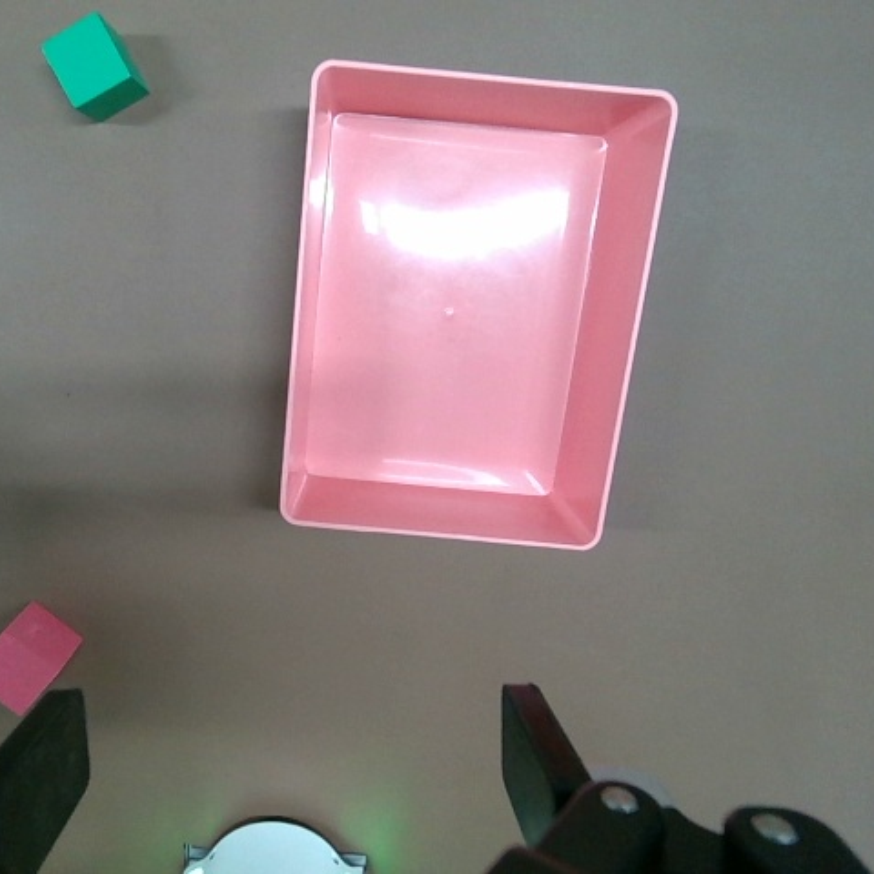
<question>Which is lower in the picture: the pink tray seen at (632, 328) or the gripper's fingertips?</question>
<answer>the gripper's fingertips</answer>
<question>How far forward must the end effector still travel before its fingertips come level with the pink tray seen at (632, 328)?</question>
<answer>13 inches</answer>
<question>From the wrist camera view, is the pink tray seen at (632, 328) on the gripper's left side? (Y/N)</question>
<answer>N</answer>
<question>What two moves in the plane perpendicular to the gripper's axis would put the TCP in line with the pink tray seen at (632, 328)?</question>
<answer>right: 9 inches, up: 4 inches</answer>
